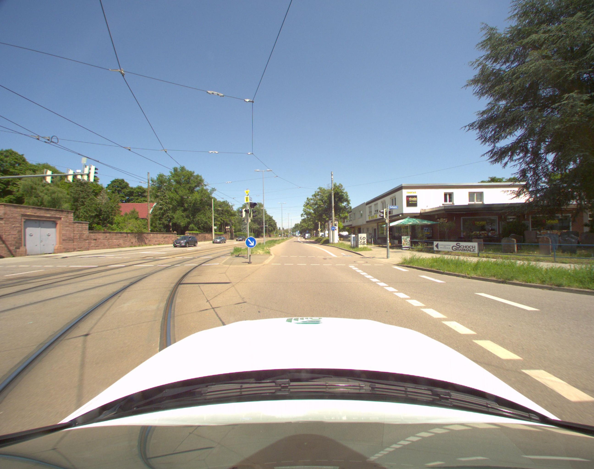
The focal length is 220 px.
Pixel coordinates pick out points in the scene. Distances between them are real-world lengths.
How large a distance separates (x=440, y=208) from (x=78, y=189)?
61.5 metres

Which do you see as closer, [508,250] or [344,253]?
[508,250]

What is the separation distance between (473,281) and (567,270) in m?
2.97

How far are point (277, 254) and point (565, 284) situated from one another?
14.9m

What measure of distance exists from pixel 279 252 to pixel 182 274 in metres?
10.6

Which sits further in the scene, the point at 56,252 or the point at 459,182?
the point at 459,182

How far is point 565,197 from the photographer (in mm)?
15583

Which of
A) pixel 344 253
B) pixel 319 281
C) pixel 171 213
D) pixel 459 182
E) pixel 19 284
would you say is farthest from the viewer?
pixel 171 213

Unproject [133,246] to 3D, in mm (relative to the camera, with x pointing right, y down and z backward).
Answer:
(-21654, 1761, -28641)

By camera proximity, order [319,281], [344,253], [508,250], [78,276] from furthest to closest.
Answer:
1. [344,253]
2. [508,250]
3. [78,276]
4. [319,281]

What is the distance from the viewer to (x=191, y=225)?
194ft

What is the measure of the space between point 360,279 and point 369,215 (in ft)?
102

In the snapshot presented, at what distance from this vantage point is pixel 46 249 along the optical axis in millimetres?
19003

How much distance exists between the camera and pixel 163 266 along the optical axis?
12.0 meters

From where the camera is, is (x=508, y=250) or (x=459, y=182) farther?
(x=459, y=182)

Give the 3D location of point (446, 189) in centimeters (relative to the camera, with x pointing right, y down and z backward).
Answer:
(1639, -490, -2515)

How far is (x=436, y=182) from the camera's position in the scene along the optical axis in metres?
25.1

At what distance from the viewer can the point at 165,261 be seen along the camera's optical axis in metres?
14.5

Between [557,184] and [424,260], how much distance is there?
50.3 ft

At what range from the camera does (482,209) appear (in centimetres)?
2073

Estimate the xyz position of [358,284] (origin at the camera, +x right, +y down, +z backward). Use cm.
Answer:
(182, 161, -711)

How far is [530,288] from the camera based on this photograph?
6.66 m

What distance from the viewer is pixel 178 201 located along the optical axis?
5960cm
